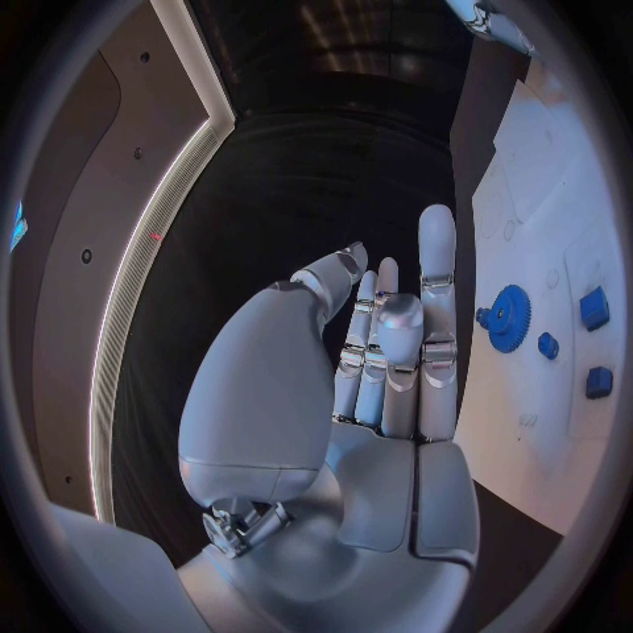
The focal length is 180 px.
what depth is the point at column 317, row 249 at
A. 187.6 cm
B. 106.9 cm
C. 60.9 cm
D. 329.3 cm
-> C. 60.9 cm
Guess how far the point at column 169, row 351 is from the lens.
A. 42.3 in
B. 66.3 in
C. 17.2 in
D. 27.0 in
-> D. 27.0 in
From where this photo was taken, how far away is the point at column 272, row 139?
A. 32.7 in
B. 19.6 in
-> A. 32.7 in
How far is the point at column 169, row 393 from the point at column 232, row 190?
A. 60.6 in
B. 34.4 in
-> B. 34.4 in
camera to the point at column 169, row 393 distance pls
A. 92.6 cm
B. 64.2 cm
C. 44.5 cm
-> B. 64.2 cm
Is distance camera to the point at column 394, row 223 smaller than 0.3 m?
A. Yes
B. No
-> B. No
